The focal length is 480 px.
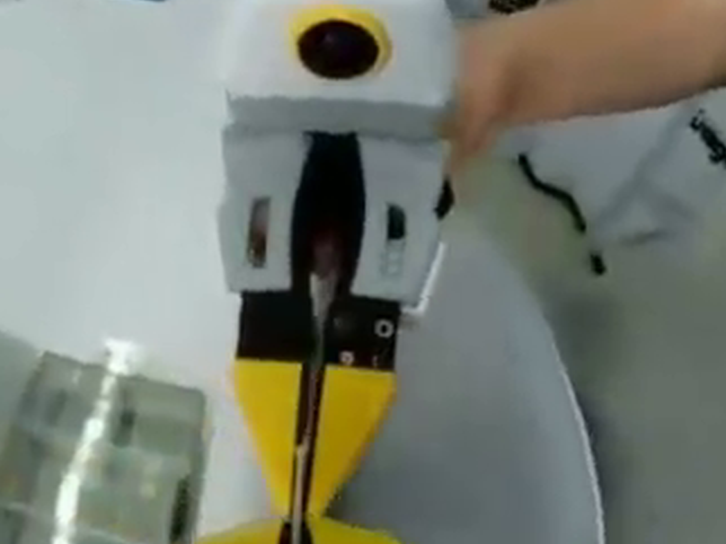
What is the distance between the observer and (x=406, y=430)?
0.33 metres

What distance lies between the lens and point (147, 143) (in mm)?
494

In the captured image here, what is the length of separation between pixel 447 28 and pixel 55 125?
0.52 m

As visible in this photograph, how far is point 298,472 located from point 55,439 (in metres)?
0.20

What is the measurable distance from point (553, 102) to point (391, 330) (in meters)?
0.20

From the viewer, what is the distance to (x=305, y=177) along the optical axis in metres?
0.16

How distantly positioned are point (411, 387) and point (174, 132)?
1.328 feet

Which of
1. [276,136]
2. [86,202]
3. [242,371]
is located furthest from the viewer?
[86,202]

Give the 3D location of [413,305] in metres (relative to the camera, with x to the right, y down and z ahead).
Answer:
(0.016, 0.010, 0.149)

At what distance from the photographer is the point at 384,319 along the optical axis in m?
0.14

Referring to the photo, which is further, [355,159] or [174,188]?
[174,188]

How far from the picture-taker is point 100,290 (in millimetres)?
354

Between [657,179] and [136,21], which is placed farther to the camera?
[657,179]

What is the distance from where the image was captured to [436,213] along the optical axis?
163 millimetres

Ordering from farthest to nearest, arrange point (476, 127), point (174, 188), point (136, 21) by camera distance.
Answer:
point (136, 21)
point (174, 188)
point (476, 127)

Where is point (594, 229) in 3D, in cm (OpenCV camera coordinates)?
(115.4, -22.9, 217.9)

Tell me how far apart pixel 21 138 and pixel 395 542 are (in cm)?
55.8

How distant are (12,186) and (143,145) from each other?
0.16 metres

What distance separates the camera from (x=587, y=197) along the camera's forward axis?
87.01 inches

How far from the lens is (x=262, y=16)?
0.371 ft

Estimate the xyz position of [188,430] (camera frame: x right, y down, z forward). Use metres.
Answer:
(-0.107, 0.098, 0.272)

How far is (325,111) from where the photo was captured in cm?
14.5

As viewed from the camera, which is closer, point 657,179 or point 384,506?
point 384,506
